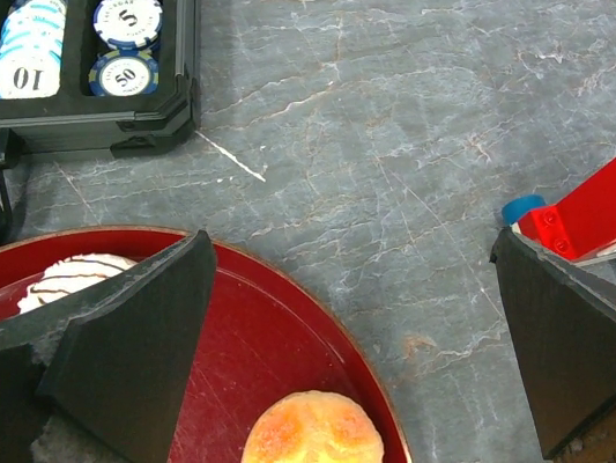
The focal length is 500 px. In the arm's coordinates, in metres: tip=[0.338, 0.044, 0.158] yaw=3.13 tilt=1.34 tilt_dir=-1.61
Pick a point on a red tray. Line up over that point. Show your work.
Red tray: pixel (277, 350)
Spot straight below the gripper: (331, 322)
Offset right in the image: about -0.028 m
Offset up in the image: about -0.011 m
Image right, in the arm's axes = (cos(yaw), sin(yaw)) = (cos(3.13), sin(3.13)) = (-1.000, 0.012)
Image up, in the arm's axes = (-sin(yaw), cos(yaw)) = (-0.012, -1.000)
Move = offset right * image right + offset up * image up = -0.028 * (-1.000, 0.012) + (-0.011) * (-0.012, -1.000) = (0.028, 0.011) m
Target = tip + move = (0.338, 0.044) + (0.028, 0.011) = (0.366, 0.055) m
Length of the move = sqrt(0.028^2 + 0.011^2) = 0.030 m
Already lined up (within 0.02 m)? 0.030 >= 0.02, so no
